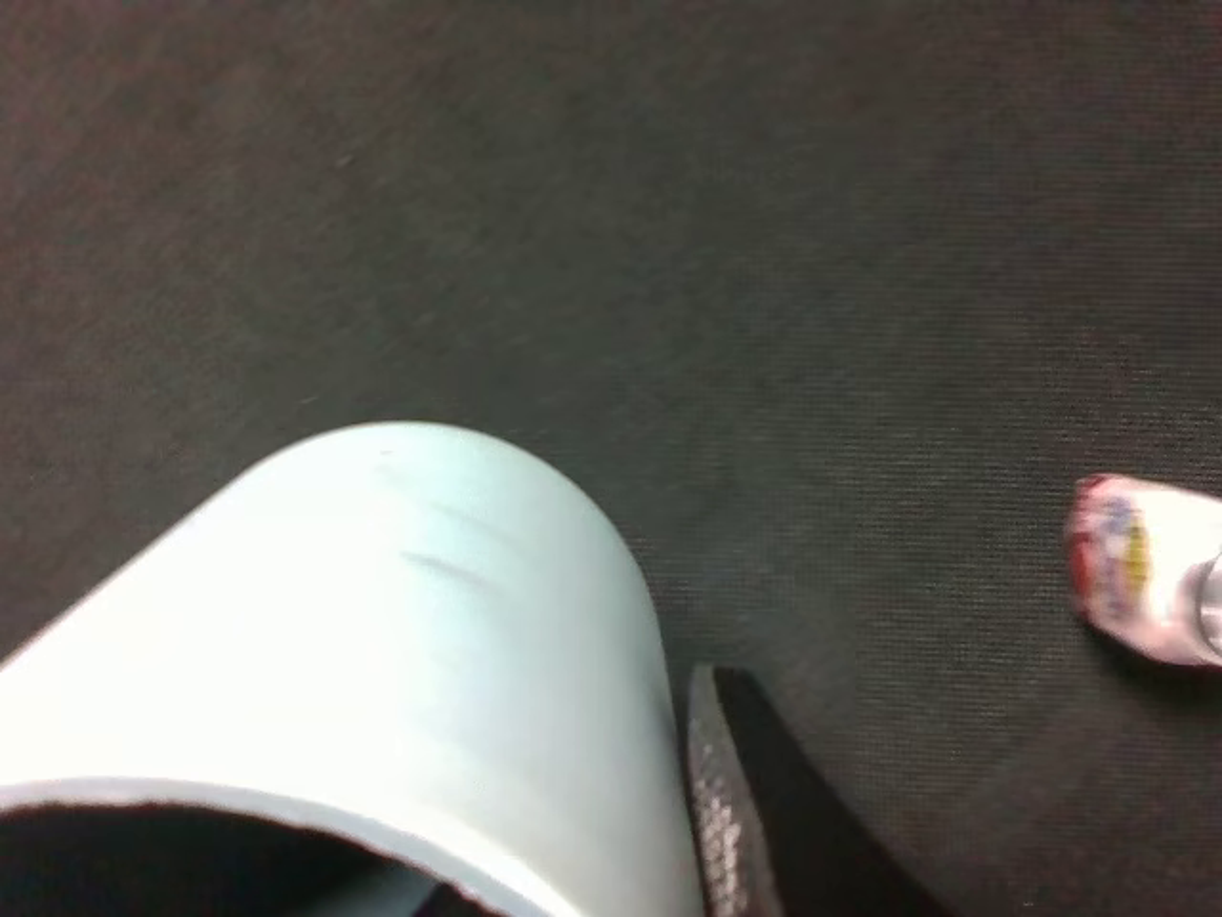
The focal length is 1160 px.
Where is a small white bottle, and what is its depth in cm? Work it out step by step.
Location: (1146, 575)
Edges: (1142, 480), (1142, 656)
Span in pixels = 656 - 480 = 176 px
True span: about 4.5 cm
Depth = focal length * true span / span in pixels = 1160 * 4.5 / 176 = 29.7 cm
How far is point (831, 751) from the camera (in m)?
0.330
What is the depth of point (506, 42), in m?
0.315
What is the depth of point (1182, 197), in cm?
31.2
